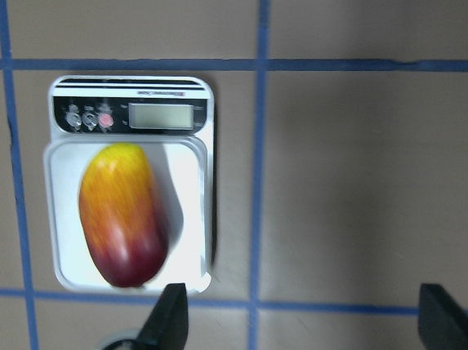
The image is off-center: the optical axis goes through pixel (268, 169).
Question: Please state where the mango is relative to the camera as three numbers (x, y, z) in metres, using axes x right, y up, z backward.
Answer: (-0.118, -0.036, -0.311)

